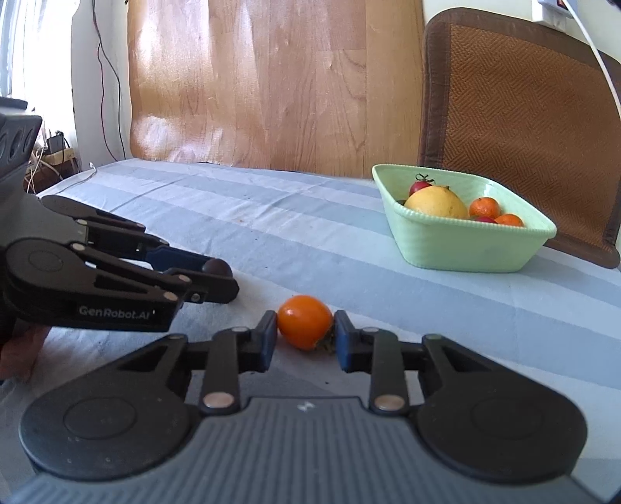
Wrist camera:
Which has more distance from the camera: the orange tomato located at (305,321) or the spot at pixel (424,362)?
The orange tomato located at (305,321)
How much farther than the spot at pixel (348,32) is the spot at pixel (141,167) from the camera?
216 millimeters
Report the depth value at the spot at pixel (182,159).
603 millimeters
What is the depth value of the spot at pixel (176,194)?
385 millimeters
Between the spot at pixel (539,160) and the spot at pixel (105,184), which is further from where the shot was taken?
The spot at pixel (105,184)
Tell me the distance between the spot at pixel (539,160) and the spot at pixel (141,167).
765 millimeters
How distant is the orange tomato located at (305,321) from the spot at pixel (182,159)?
605 millimeters
